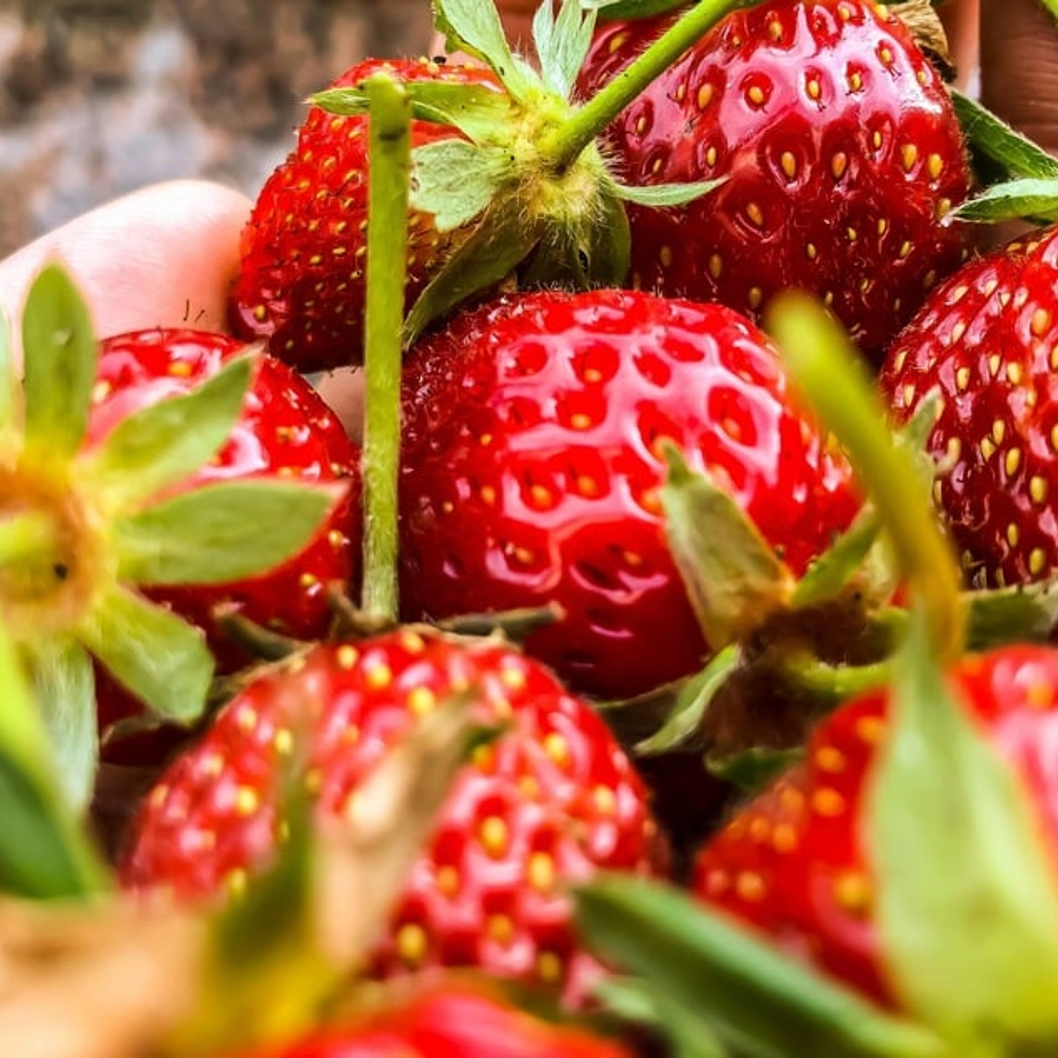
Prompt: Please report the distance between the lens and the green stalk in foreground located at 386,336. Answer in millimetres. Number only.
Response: 143

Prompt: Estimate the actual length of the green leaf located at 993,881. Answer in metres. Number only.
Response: 0.017

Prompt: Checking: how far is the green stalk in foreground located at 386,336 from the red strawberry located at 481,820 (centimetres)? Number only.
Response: 3.6

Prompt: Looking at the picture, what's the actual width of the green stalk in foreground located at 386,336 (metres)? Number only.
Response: 0.002

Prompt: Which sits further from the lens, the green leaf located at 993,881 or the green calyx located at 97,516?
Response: green calyx

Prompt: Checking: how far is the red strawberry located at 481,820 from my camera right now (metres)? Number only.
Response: 0.119

